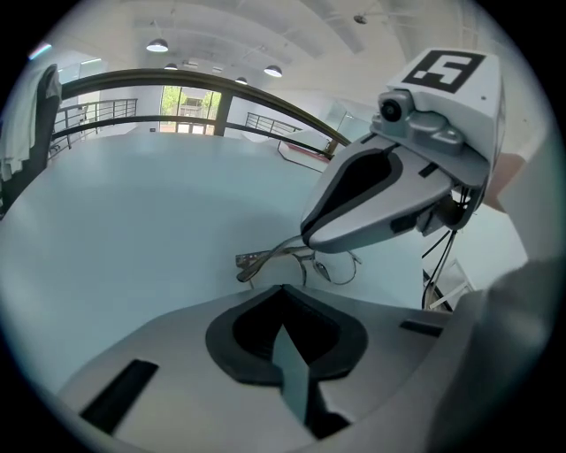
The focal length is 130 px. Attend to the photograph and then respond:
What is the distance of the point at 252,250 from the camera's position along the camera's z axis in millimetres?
148

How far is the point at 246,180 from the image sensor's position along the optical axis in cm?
25.9

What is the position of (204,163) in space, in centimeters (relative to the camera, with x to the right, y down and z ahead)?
(-17.2, -13.2, 26.0)

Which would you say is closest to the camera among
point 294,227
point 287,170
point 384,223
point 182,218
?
point 384,223

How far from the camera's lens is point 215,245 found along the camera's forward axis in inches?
5.21

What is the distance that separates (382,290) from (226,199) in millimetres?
282

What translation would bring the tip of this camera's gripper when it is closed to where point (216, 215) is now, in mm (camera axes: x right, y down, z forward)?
(-94, -62, 54)

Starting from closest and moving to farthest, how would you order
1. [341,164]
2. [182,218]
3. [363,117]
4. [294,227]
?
[341,164] → [182,218] → [294,227] → [363,117]

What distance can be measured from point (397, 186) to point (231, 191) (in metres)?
0.22

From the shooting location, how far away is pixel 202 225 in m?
0.14

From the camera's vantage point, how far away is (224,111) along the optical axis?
22.02 inches

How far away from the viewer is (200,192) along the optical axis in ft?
0.60

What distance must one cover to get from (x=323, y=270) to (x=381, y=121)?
174 millimetres

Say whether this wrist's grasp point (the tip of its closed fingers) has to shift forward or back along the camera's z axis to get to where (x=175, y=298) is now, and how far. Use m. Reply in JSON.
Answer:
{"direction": "back", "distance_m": 0.029}

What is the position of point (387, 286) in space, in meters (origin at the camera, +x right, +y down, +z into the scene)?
(0.178, 0.108, 0.176)

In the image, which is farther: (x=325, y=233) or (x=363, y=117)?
(x=363, y=117)

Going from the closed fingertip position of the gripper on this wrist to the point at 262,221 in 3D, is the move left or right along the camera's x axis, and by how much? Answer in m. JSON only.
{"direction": "left", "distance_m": 0.036}

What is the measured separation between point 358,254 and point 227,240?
0.21 meters

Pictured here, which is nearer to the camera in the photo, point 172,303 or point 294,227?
point 172,303

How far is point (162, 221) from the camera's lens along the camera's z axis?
0.12 metres

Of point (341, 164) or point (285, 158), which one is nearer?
point (341, 164)

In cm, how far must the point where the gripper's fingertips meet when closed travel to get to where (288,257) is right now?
5.0

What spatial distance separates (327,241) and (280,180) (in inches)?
10.67

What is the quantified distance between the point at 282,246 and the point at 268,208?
0.08 metres

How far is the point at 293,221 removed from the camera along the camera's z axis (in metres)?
0.21

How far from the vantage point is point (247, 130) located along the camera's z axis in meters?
0.71

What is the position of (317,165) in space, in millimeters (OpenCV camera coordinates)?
(154, -249, 543)
